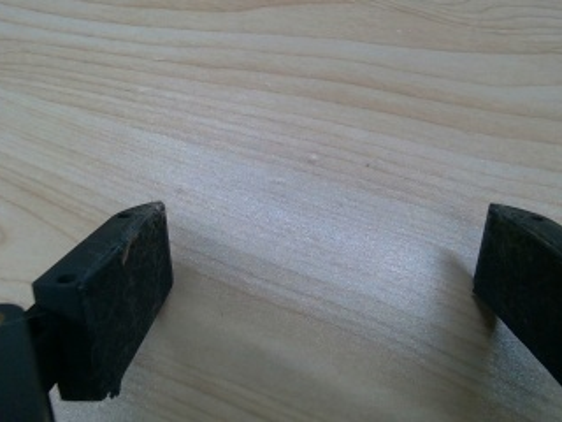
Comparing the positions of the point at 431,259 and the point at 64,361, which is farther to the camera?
the point at 431,259

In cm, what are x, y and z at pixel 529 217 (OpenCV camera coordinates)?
(5.2, 0.1, 7.8)

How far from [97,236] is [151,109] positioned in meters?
0.068

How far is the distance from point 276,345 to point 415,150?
2.86 inches

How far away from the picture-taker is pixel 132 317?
75 mm

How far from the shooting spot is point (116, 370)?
0.068 m

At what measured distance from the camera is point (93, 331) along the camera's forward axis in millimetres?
62

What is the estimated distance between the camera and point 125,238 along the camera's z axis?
73mm

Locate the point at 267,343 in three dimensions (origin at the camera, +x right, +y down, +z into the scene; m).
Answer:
(-0.003, 0.033, 0.094)

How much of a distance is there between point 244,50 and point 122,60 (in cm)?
4.5

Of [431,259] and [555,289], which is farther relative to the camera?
[431,259]

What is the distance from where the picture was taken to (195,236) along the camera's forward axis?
10.8cm

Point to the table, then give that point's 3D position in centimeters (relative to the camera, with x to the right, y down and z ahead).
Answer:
[315,106], at (1.2, -3.5, 12.8)

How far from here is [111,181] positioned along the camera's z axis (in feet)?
0.382

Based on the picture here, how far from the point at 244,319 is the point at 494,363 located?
62 millimetres

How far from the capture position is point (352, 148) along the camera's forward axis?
0.120m

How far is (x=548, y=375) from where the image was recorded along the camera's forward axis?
0.293 feet

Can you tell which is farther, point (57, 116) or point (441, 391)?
point (57, 116)
